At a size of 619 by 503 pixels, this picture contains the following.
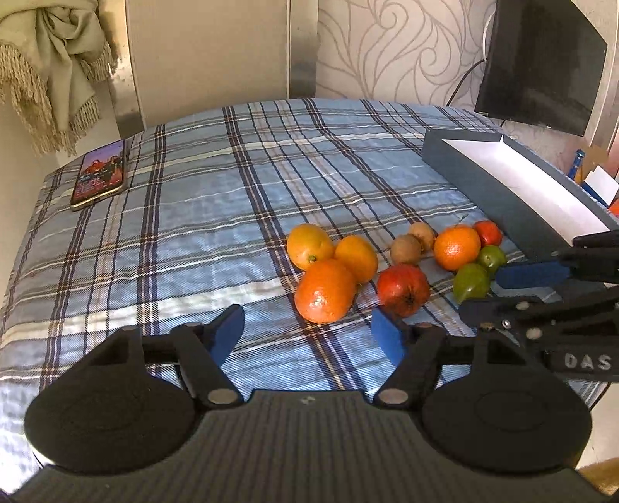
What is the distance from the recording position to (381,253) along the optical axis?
8.62 inches

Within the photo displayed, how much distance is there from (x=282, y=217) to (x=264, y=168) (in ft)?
0.285

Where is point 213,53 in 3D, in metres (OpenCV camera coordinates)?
(-0.166, -0.332, 0.406)

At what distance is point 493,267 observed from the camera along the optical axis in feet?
0.609

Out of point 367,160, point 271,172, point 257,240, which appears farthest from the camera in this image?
point 367,160

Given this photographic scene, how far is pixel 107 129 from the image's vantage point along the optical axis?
1.342 ft

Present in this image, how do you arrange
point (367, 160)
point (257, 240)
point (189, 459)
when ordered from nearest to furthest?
point (189, 459)
point (257, 240)
point (367, 160)

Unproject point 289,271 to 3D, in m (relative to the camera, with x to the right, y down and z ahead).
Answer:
(-0.013, 0.020, 0.204)

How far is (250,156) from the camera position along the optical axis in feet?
1.070

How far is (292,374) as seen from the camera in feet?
0.465

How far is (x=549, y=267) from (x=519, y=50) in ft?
2.523

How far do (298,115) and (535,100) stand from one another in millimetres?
824

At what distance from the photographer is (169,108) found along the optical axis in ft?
1.467

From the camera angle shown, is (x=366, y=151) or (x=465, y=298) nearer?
(x=465, y=298)

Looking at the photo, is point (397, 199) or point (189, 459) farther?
point (397, 199)

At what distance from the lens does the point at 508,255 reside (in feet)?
0.707

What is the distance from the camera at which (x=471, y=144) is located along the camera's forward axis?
1.147 ft

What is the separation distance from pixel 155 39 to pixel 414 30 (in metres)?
0.549

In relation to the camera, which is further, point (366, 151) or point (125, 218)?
point (366, 151)

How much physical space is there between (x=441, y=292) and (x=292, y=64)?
1.530 ft

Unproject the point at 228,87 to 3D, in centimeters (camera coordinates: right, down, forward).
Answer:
(-14.5, -28.4, 45.9)

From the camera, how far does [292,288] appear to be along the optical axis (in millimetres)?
194

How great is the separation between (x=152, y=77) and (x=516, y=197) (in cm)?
56.0
